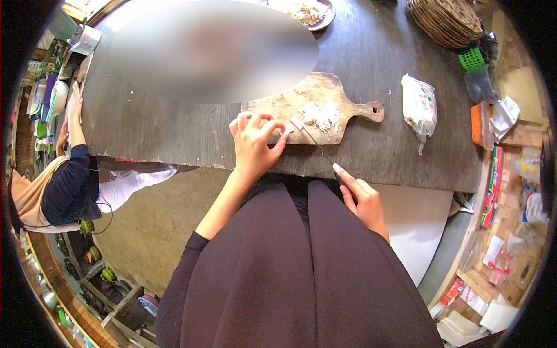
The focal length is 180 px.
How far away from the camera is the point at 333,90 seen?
34.5 cm

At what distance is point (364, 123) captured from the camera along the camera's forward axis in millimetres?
366

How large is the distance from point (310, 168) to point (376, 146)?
0.554ft

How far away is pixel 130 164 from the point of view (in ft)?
2.383

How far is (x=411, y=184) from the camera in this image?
389mm

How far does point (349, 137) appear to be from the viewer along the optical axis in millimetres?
374

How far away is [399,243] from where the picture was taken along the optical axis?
0.542m

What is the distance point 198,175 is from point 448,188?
1578 millimetres

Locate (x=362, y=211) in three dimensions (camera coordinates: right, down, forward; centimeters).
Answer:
(14.3, 7.0, 28.8)

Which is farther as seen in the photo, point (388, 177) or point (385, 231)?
point (388, 177)

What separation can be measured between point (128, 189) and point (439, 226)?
1562 millimetres

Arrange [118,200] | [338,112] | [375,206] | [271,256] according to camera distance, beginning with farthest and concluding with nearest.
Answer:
[118,200], [338,112], [375,206], [271,256]

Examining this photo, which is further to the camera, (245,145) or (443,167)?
(443,167)

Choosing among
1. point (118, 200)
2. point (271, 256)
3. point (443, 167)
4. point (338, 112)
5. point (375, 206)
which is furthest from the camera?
point (118, 200)

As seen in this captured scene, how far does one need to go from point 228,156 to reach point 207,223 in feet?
0.494

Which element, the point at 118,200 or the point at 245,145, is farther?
the point at 118,200

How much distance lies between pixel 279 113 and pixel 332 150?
0.138 m

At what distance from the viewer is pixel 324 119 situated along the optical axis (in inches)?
13.86

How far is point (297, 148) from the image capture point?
0.378 m

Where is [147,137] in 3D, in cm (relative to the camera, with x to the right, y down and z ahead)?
(-35.9, -9.3, 37.6)

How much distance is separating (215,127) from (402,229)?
2.369ft

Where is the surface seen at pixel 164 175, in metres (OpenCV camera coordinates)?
(-0.864, 0.024, 1.122)

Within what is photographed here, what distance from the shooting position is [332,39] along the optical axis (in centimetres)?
34.0
